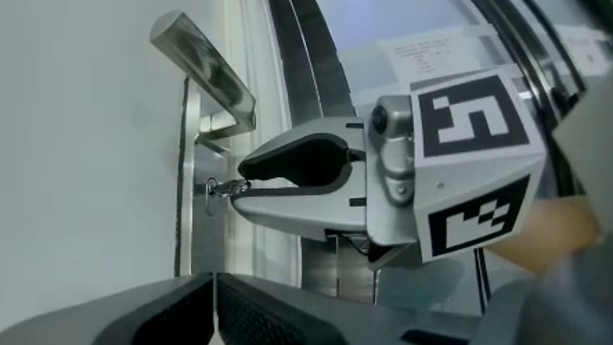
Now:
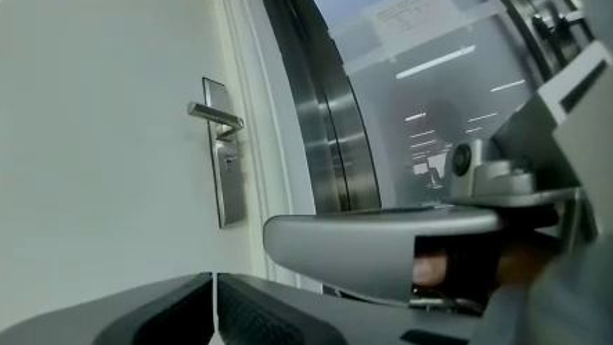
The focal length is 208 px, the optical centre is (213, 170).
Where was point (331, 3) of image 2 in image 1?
[344, 28]
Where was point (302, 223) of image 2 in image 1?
moved
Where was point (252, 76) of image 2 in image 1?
[261, 66]
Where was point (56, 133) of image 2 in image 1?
out of view
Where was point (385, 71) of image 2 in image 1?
hidden
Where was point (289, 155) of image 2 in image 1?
hidden
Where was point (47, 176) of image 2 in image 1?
out of view
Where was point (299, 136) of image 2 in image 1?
hidden
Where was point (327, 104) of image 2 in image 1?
hidden
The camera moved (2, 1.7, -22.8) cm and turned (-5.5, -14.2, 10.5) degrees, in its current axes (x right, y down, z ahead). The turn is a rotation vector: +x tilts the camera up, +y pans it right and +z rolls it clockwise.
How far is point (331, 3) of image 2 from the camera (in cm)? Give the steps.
In image 1: (344, 28)
Lens distortion: too large to triangulate
Estimated depth ≈ 66.3 cm
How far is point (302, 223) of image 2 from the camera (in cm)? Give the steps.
In image 1: it moved, so can't triangulate
Estimated depth ≈ 8.4 cm
